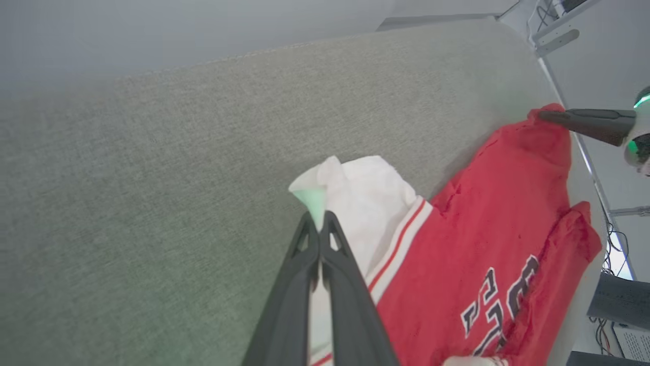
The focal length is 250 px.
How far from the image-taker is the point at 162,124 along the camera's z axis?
0.164m

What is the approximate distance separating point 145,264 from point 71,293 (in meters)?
0.035

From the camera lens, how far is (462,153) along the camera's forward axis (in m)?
0.276

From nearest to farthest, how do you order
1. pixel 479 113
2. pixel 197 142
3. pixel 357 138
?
pixel 197 142 < pixel 357 138 < pixel 479 113

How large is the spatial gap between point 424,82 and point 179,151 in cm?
26.5

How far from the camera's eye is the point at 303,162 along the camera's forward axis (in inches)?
7.60

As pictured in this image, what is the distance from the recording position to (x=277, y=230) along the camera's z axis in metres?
0.169

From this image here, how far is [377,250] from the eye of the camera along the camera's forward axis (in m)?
0.194

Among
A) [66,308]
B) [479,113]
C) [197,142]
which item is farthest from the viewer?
[479,113]

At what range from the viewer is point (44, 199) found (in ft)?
0.423

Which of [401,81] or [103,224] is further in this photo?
[401,81]

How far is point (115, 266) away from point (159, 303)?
31mm

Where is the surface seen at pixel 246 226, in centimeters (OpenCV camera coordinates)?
(-5.0, 3.4, 16.2)

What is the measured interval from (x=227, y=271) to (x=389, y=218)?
0.126m

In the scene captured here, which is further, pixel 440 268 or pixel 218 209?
pixel 440 268

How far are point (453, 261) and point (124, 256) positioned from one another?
0.812 feet

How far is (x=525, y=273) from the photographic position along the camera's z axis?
0.902 feet

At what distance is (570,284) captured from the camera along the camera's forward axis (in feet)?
0.972

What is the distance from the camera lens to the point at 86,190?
0.137m

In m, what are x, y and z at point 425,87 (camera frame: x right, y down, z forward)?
(0.120, -0.102, 0.286)

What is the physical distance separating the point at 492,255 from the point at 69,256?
0.335 metres

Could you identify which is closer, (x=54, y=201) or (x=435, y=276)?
(x=54, y=201)

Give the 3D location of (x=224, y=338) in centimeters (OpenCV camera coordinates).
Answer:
(-5.6, 9.4, 13.9)
